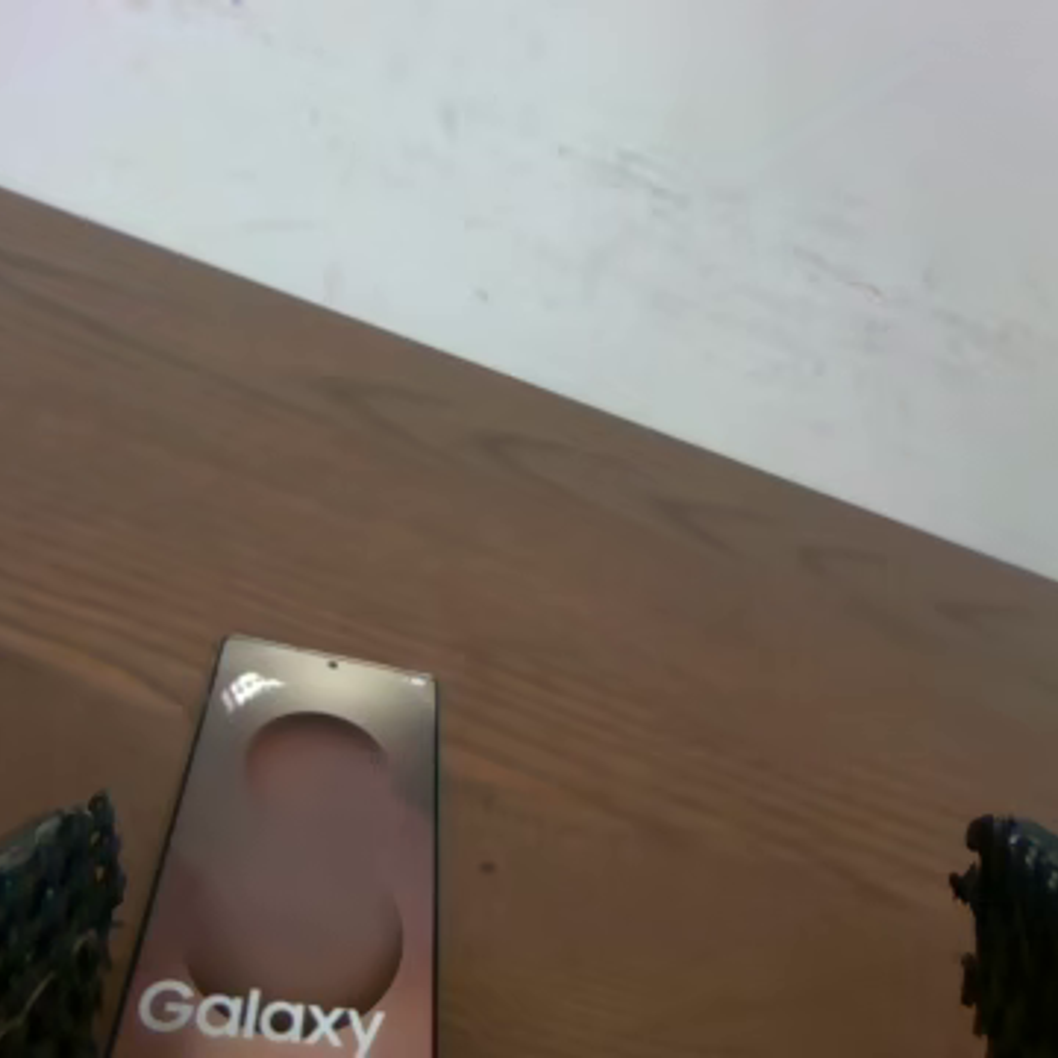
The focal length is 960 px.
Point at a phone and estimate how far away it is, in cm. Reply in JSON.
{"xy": [286, 930], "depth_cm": 25.5}
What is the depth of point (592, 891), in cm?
30.8
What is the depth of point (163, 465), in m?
0.394
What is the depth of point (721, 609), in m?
0.486
